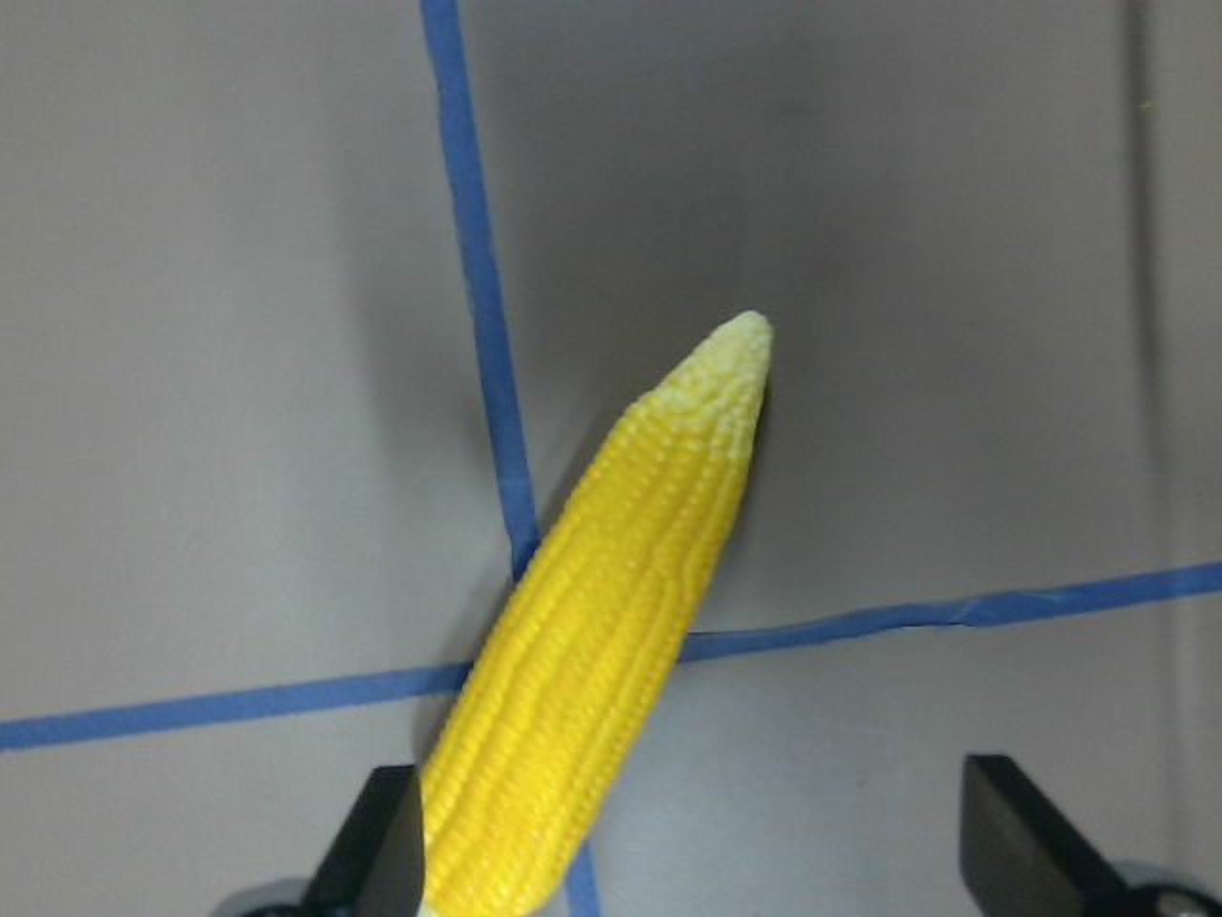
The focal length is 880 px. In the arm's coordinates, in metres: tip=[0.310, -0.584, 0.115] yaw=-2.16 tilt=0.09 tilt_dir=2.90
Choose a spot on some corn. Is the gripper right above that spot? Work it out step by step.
Corn: pixel (590, 650)
Where the gripper would land: (651, 608)
Offset right in the image ≈ -0.017 m
Offset up in the image ≈ -0.011 m
Image right, in the arm's axes = (cos(yaw), sin(yaw)) = (cos(-2.16), sin(-2.16)) = (-0.556, -0.831)
Image up, in the arm's axes = (-sin(yaw), cos(yaw)) = (0.831, -0.556)
Move = offset right × image right + offset up × image up = -0.017 × (-0.556, -0.831) + (-0.011) × (0.831, -0.556) = (0.000, 0.020) m
Target = tip + move = (0.310, -0.584) + (0.000, 0.020) = (0.310, -0.564) m
Length of the move = √(0.000² + 0.020²) = 0.02000 m
Lined up (within 0.02 m)? 0.02000 ≥ 0.02, so no
